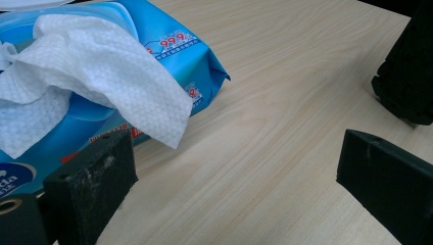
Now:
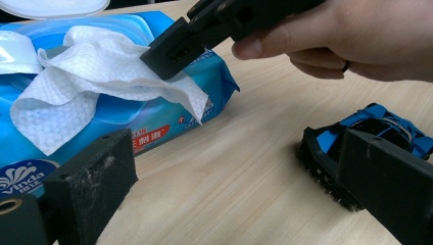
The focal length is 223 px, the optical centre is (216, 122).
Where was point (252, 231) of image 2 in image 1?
[243, 228]
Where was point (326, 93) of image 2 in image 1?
[324, 78]
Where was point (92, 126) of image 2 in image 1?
[65, 124]
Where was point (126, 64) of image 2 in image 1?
[97, 56]
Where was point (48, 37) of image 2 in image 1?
[18, 29]
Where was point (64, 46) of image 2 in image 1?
[34, 38]
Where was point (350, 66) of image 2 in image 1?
moved
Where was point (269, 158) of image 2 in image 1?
[262, 150]
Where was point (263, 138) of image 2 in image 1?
[256, 128]
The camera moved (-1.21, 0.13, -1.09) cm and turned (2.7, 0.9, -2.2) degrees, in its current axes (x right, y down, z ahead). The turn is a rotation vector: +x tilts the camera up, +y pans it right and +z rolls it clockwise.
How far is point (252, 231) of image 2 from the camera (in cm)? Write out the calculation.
In image 1: (243, 228)
Lens distortion: small
Without the rotation = (243, 228) rotated by (-2.7, -0.9, 2.2) degrees = (236, 242)
Shift in x = 236 - 252 = -16 px
Pixels from centre = 236 - 216 = 20 px
Depth = (focal length × move right - pixels from centre × move ahead) / shift = (223 × (-1.21) - 20 × (-1.09)) / (-16) = (-269.83 - (-21.8)) / (-16) = -248.03 / (-16) = 15.5 cm
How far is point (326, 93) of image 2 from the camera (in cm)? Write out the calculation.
In image 1: (324, 78)
Lens distortion: small
Without the rotation = (324, 78) rotated by (-2.7, -0.9, 2.2) degrees = (320, 93)
Shift in x = 320 - 326 = -6 px, too small to triangulate
Depth by eye ≈ 27.7 cm
